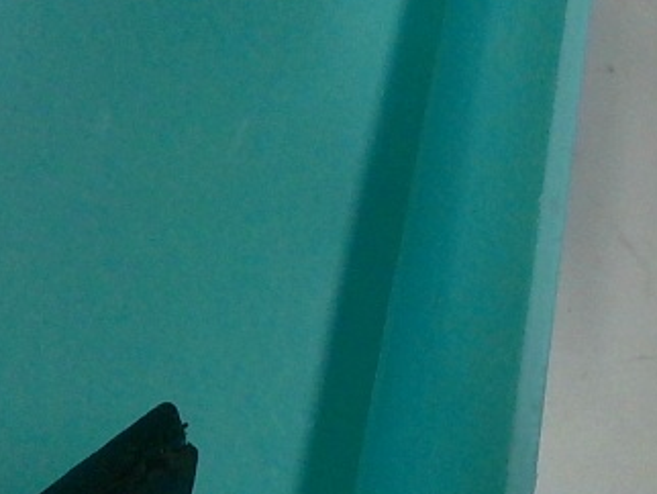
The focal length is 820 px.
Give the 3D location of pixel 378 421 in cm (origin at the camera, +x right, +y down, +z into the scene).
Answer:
(1.2, 4.0, 19.0)

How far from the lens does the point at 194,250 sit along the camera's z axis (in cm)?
21.0

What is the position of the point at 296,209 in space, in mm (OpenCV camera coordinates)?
(-8, -10, 216)

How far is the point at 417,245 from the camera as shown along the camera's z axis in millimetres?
196

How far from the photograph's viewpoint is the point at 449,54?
0.211 metres

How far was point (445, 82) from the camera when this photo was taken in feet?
0.685

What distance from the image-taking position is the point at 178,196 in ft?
0.703

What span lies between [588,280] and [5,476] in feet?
0.489

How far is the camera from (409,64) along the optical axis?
0.231 metres

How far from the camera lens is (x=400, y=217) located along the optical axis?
8.51 inches

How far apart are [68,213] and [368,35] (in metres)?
0.093

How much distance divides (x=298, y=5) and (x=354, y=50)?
2.0 cm

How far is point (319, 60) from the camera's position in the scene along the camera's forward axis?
0.755 ft

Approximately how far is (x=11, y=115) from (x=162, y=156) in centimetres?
3.7

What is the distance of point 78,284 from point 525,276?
0.127 meters

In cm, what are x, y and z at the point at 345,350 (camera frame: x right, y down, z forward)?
(0.5, 2.6, 20.5)

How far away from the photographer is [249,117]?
0.731ft
